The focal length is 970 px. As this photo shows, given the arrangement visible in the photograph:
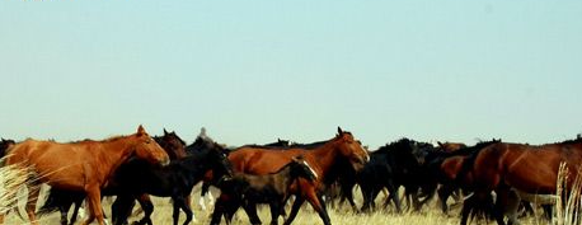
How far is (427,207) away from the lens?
80.6ft

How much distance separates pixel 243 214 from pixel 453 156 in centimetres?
479

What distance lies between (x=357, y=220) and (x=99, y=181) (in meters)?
6.04

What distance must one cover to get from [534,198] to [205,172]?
515 centimetres

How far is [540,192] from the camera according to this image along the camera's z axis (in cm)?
1515

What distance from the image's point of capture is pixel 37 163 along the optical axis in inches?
592

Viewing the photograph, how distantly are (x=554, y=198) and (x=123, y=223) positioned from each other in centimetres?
671

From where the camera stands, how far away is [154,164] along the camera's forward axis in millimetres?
15376

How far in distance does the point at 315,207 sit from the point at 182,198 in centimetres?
213

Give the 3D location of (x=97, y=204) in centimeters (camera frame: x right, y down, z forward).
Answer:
(-301, 142, 1493)

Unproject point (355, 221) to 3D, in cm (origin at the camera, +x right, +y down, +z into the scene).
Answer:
(123, 210, 1883)

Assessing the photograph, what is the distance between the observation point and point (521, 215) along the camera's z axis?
22.3 m

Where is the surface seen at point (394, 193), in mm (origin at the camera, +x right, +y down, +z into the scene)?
(2339, 1849, 22305)

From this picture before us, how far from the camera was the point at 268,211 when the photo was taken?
73.7 ft

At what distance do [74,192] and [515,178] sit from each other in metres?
6.90

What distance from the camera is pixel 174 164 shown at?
1554 cm

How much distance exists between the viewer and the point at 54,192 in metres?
15.6

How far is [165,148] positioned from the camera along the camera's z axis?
17.7m
